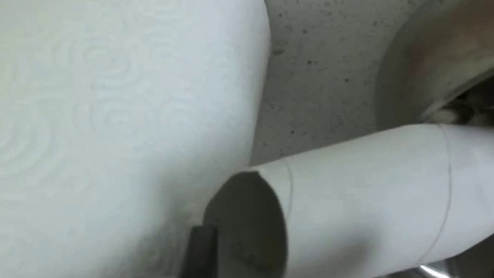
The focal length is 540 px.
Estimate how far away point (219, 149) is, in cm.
19.8
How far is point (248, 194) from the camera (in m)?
0.16
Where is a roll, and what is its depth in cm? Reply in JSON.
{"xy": [368, 206], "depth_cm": 17.2}
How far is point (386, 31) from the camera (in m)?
0.31
